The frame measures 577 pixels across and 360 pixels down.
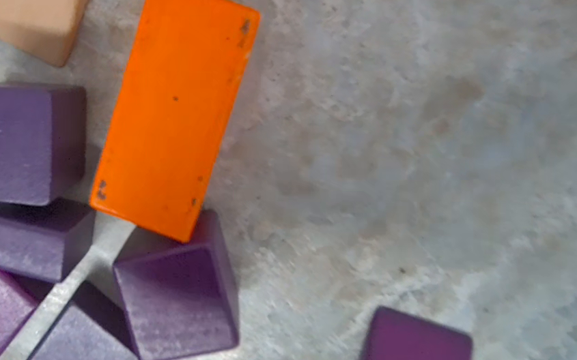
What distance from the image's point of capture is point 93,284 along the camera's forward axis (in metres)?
0.14

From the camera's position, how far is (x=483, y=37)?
0.15m

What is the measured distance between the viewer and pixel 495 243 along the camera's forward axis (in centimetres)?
15.9

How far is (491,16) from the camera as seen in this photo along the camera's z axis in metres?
0.14

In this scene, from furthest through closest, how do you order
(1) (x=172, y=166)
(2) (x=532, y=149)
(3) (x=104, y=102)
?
(2) (x=532, y=149)
(3) (x=104, y=102)
(1) (x=172, y=166)

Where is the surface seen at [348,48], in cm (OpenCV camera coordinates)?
(1.6, -3.6, 14.1)

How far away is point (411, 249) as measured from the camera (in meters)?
0.16

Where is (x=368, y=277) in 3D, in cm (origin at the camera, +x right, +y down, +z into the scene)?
(2.2, 2.7, 15.7)

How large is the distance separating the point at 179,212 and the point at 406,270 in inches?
2.98

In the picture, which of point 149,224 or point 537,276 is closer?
point 149,224

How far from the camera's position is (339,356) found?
0.16m

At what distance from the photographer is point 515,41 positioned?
147mm

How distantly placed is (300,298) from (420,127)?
0.198 ft

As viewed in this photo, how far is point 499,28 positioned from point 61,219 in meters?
0.13

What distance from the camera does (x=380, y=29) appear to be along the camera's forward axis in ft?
0.47

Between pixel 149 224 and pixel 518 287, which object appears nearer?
pixel 149 224

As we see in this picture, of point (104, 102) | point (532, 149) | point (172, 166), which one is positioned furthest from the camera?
point (532, 149)

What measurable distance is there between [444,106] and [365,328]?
68 mm

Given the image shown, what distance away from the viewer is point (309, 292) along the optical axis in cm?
15.6

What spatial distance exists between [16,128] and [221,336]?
7.4cm

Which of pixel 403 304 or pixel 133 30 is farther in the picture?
pixel 403 304

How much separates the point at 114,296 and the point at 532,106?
135 mm

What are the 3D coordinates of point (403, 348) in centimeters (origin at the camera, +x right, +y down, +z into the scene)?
(3.1, 4.6, 15.7)
